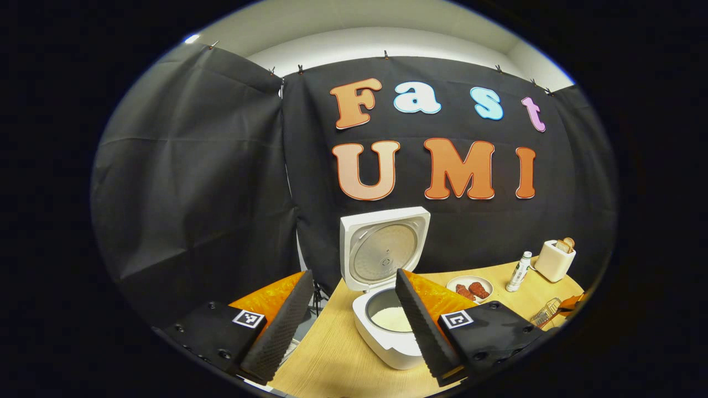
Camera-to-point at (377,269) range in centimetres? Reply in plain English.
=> The range from the camera to the point at (377,269) is 40.1 cm.
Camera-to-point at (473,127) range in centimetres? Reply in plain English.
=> The range from the camera to the point at (473,127) is 61.3 cm.
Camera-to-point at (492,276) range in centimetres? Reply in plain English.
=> The range from the camera to the point at (492,276) is 53.0 cm.
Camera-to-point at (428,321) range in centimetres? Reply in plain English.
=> The range from the camera to the point at (428,321) is 6.5 cm.
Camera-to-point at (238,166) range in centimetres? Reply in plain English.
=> The range from the camera to the point at (238,166) is 59.6 cm.
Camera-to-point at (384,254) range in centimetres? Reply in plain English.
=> The range from the camera to the point at (384,254) is 39.1 cm.
